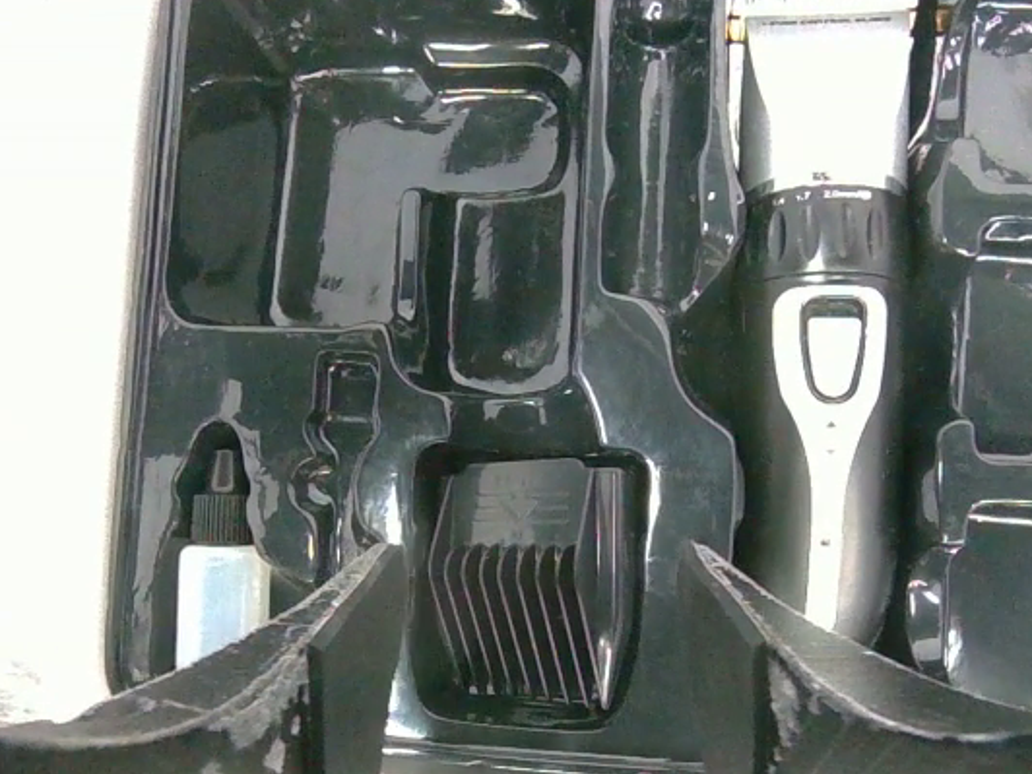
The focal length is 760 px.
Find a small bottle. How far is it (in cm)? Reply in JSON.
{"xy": [225, 573], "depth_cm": 17.6}
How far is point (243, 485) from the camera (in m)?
0.177
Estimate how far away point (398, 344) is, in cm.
18.0
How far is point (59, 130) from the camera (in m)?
0.248
